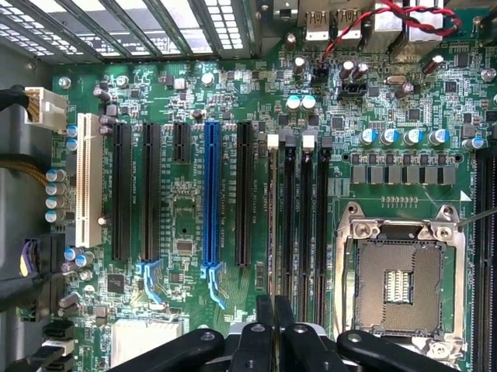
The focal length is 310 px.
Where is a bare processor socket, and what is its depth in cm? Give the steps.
Location: (400, 272)
Edge pixels: (334, 276), (464, 284)
Apparent size = √((464 - 334)² + (284 - 276)²) = 130 px
Actual size ≈ 7.8 cm
Distance from the camera = focal length × actual size / apparent size = 310 × 7.8 / 130 = 18.6 cm
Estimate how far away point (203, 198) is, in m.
0.19
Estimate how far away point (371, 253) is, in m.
0.19
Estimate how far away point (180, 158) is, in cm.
19.3
